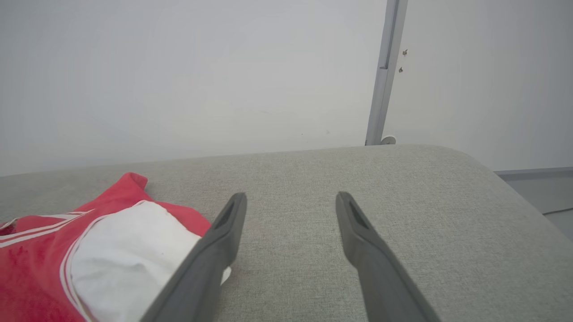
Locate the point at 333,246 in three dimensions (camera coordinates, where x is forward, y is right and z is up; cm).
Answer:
(23.3, 5.0, -9.1)

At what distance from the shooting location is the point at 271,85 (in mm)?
493

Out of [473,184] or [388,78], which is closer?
[473,184]

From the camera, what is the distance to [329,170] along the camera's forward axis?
0.345 metres

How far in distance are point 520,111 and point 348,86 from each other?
0.529m

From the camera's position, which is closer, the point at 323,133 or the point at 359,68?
the point at 359,68

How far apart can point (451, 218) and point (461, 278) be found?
78mm

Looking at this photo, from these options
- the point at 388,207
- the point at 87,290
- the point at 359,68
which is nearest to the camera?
the point at 87,290

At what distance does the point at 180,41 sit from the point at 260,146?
282 mm

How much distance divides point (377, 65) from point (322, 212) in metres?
0.388

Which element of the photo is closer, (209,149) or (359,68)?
(359,68)

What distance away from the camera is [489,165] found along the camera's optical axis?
2.256ft

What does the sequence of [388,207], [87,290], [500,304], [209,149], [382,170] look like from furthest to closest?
[209,149], [382,170], [388,207], [500,304], [87,290]

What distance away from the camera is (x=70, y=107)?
48.2 cm

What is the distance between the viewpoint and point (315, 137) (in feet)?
1.872

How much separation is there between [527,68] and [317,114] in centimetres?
55.5

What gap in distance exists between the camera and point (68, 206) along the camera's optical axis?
1.028 feet

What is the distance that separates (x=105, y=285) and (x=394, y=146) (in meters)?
0.432

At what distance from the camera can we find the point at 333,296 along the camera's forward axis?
0.194 m

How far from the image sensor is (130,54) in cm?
43.8

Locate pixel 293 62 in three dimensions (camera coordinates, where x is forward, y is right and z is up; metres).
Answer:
(0.471, 0.018, 0.209)

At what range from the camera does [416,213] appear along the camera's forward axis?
26.5 cm

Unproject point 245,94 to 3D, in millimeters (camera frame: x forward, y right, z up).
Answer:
(499, -88, 148)
